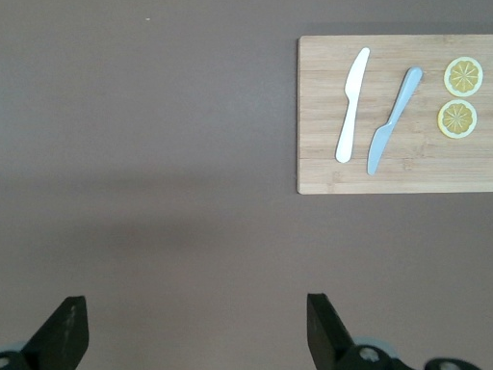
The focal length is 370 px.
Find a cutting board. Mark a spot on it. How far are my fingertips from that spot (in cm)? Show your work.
Where the fingertips would meet: pixel (197, 301), depth ≈ 16.4 cm
Cutting board: pixel (424, 161), depth ≈ 56.8 cm
Ahead = object depth − fingertip depth = 56.8 − 16.4 = 40.4 cm
Right of the fingertips ≈ 32.1 cm
Down from the fingertips ≈ -6.6 cm
Total distance = √(ahead² + right² + down²) = √(40.4² + 32.1² + (-6.6)²) = 52.0 cm
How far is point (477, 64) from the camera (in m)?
0.554
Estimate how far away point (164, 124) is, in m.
0.579
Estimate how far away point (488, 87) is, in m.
0.557
